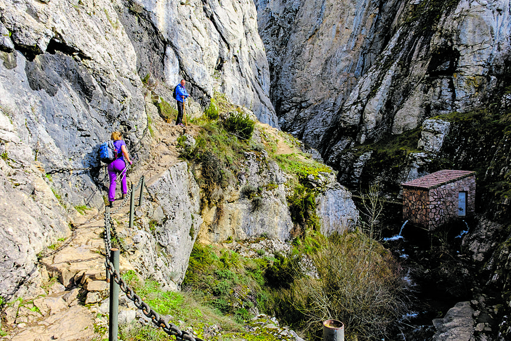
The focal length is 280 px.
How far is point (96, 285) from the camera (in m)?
3.72
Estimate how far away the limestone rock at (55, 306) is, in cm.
345.5
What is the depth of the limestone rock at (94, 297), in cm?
357.2
